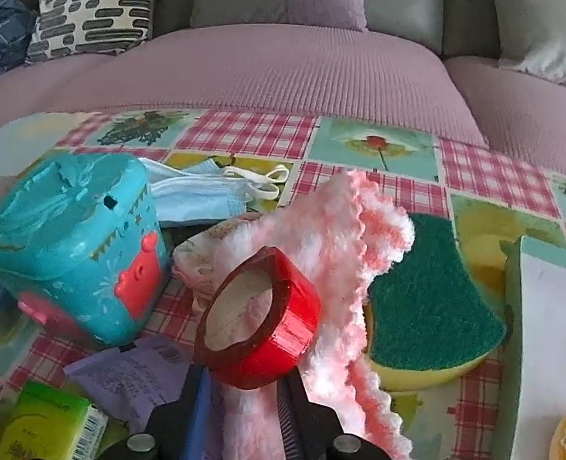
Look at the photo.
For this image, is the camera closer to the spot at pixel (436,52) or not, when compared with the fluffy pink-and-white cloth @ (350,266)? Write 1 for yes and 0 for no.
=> 0
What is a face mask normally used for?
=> It is worn over the nose and mouth to help limit the spread of germs.
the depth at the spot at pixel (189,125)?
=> 356 millimetres
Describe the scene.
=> A table with a patchwork-patterned cloth holds a turquoise container, a blue face mask, a fluffy pink-and-white cloth, a green-and-yellow sponge and a roll of red tape. A purple packet and a green-and-yellow package lie at the lower left, and the dark tips of a gripper show at the bottom. Behind the table is a pinkish sofa with cushions.
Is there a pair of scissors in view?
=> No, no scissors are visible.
